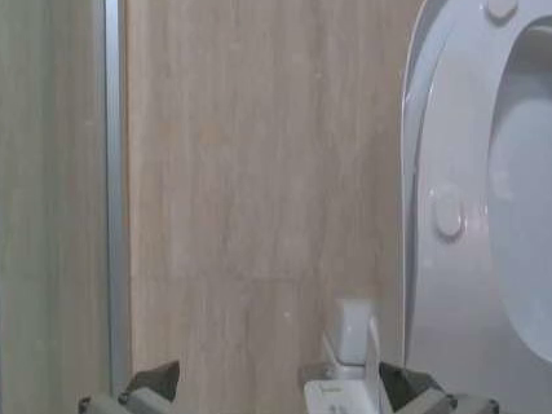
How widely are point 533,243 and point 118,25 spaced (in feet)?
2.360

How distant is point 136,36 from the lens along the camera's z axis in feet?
2.640

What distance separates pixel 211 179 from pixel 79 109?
0.247m

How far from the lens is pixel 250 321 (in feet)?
2.657

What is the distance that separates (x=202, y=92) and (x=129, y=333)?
37.4 centimetres

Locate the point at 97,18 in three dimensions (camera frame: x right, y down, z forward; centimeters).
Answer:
(-31.9, -25.0, 75.3)

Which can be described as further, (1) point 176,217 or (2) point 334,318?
(1) point 176,217

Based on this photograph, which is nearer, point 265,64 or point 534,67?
point 534,67

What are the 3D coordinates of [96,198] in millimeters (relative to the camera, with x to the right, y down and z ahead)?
(-326, -11, 752)

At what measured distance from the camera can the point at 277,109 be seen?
821 millimetres

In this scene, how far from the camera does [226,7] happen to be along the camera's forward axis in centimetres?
81.6

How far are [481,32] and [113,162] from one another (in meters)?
0.613

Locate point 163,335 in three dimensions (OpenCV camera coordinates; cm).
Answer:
(-22.0, 18.7, 79.9)

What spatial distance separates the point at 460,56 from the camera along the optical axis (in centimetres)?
53.5

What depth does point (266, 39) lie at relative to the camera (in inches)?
32.27

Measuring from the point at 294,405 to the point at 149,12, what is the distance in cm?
63.2

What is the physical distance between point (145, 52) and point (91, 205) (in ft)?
0.791

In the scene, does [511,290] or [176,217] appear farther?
[176,217]

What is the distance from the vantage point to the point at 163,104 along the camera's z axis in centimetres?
80.7

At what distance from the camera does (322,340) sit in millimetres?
813

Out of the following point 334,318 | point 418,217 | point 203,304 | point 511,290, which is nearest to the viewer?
point 418,217

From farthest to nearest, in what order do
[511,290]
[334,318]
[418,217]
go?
[334,318] → [511,290] → [418,217]

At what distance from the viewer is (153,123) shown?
0.806 m
